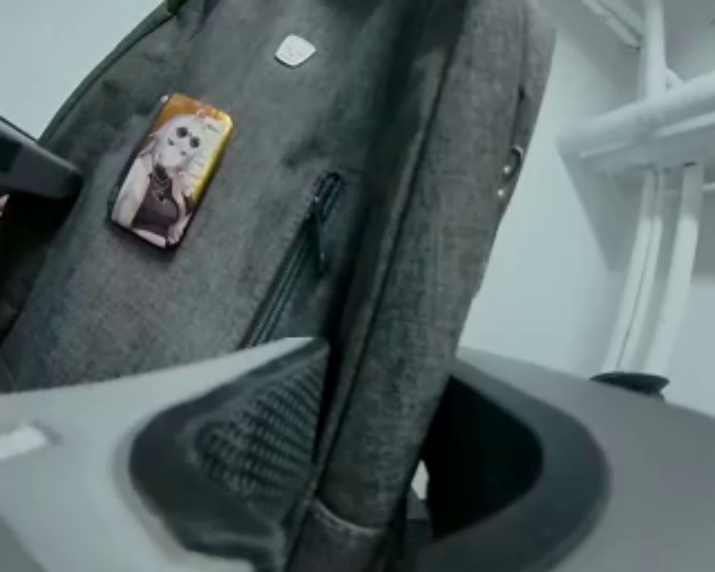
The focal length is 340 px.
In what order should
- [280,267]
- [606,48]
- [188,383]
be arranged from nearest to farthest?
[188,383]
[280,267]
[606,48]

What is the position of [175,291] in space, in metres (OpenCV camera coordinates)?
(-0.082, 0.006, 0.147)

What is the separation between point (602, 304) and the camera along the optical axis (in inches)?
60.77

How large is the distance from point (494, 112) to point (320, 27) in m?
0.120

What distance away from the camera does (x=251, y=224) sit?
14.2 cm

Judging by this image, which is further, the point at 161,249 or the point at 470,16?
the point at 161,249

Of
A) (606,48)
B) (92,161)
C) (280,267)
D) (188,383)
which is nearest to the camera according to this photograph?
(188,383)

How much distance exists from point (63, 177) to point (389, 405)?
20.9cm

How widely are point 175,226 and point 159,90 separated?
3.62 inches

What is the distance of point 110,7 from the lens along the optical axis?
2.816 feet

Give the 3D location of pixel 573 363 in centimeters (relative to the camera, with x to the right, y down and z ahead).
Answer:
(102.3, 42.9, 153.2)

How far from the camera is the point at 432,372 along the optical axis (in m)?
0.093

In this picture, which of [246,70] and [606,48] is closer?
[246,70]

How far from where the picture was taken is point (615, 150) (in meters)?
1.189

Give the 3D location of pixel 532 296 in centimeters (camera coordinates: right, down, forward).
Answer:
(76.4, 7.7, 142.1)

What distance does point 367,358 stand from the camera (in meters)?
0.097

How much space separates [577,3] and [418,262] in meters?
2.286

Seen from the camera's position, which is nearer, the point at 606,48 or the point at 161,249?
the point at 161,249

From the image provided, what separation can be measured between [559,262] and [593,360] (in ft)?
1.919

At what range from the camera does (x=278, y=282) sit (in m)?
0.137

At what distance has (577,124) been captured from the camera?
49.88 inches

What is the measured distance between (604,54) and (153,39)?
2.238 m

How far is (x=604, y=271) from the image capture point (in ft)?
4.989
